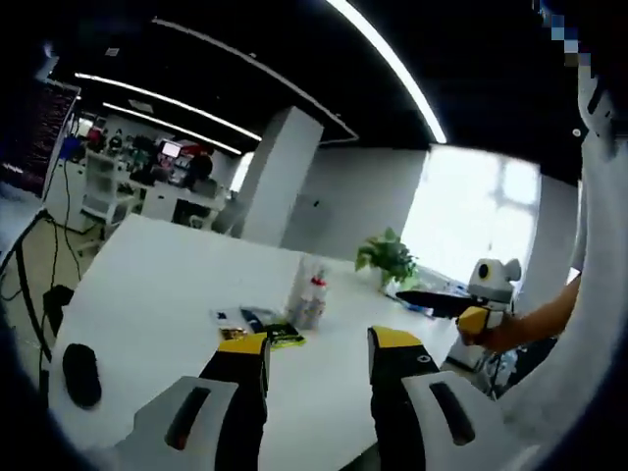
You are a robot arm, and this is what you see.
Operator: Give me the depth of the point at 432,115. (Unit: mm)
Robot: About 1635 mm
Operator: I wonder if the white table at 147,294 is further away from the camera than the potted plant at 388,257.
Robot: Nope
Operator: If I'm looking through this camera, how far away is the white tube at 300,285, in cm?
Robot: About 49.1 cm
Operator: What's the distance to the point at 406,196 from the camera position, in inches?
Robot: About 102.6 in
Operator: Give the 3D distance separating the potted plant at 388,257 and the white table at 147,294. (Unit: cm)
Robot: About 113.1 cm
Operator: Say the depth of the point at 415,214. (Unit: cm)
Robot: About 243.5 cm
